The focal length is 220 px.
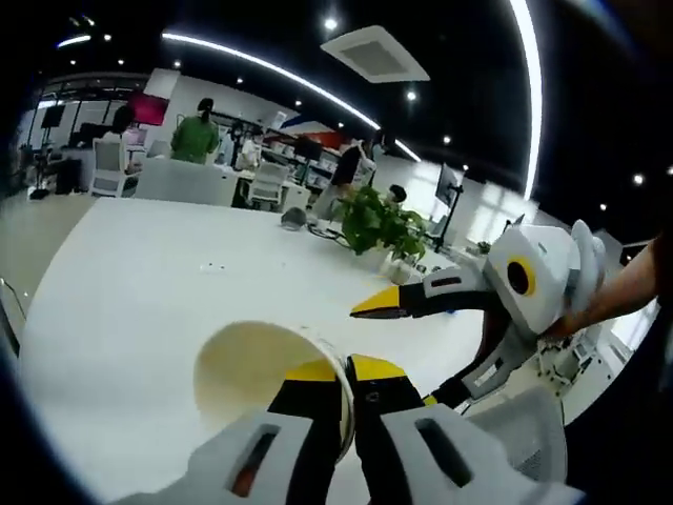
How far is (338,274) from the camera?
0.756m

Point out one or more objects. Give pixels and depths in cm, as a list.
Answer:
- potted plant [384,223]: 81.1 cm

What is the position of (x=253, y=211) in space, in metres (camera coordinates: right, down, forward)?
(-0.467, -0.216, 1.109)

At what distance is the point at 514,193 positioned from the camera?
4074 millimetres

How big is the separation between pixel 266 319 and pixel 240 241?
1.280ft

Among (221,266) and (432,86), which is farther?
(432,86)

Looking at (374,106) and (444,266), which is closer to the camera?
(444,266)

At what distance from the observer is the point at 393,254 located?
916 millimetres

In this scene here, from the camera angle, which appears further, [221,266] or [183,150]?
[183,150]

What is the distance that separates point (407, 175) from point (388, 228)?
5.735 meters

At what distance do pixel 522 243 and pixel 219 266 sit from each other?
1.951 feet

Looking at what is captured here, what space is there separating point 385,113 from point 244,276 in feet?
15.913

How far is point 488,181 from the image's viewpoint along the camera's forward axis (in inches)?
177.26

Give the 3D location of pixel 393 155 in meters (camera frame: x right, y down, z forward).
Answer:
(1.558, -2.910, 6.085)

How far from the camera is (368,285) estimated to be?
749 millimetres

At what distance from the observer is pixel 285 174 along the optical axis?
307.4 centimetres

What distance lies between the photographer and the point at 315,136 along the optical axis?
574.0 centimetres

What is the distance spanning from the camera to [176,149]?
161.0 cm
